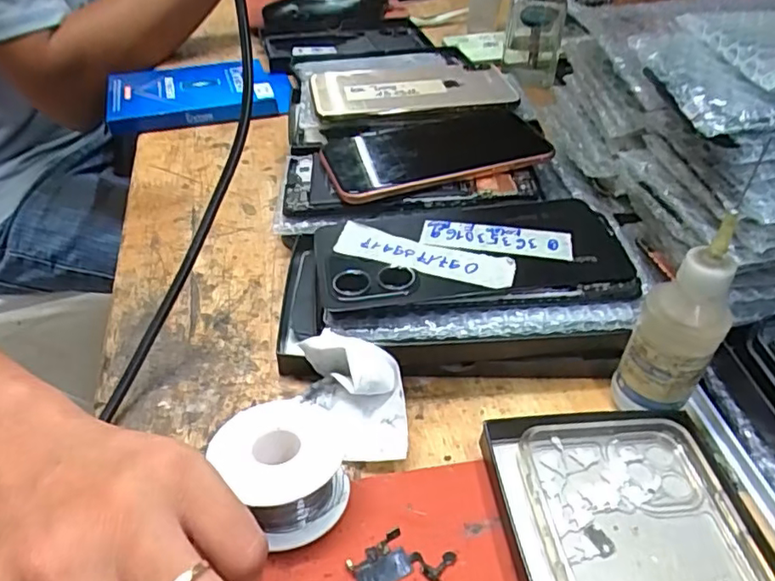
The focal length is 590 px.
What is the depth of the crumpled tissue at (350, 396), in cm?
27.1
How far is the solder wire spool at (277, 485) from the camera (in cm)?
24.4
